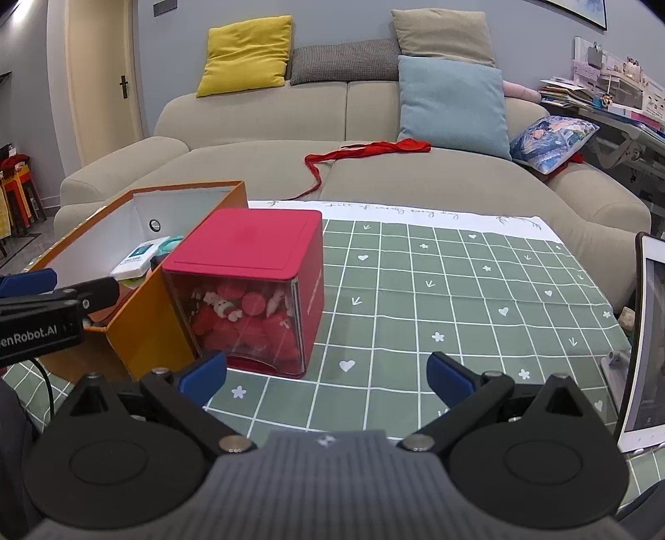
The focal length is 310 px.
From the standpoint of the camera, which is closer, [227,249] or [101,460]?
[101,460]

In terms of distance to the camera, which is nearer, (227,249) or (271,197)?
(227,249)

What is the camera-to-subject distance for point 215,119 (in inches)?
47.06

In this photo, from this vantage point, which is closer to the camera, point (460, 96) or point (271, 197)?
point (271, 197)

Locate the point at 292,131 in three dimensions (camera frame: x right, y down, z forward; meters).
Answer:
(-0.146, -0.612, 1.170)

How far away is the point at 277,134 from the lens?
117.9cm

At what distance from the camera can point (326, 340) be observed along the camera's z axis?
0.32m

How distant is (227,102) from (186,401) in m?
1.43

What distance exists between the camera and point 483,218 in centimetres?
54.9

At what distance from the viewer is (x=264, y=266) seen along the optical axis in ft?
0.73

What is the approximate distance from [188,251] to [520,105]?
1.39 metres

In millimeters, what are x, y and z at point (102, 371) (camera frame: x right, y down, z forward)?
(-188, 77, 202)

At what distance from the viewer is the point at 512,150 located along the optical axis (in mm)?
949

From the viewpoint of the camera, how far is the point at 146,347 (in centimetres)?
21.5

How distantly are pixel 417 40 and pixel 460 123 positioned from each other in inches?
18.14

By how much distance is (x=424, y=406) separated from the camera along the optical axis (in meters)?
0.25

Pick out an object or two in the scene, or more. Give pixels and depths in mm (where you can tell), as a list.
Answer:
- green checked tablecloth (457, 299): 361 mm
- orange box (146, 332): 213 mm
- tablet (648, 332)
- red lid (254, 249): 241 mm

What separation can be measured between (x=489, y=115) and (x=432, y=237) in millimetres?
807
